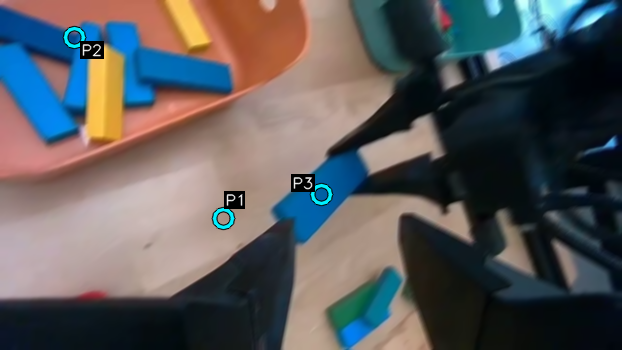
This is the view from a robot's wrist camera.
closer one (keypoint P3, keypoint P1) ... keypoint P3
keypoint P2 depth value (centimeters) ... 26.0
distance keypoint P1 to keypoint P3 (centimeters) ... 13.9
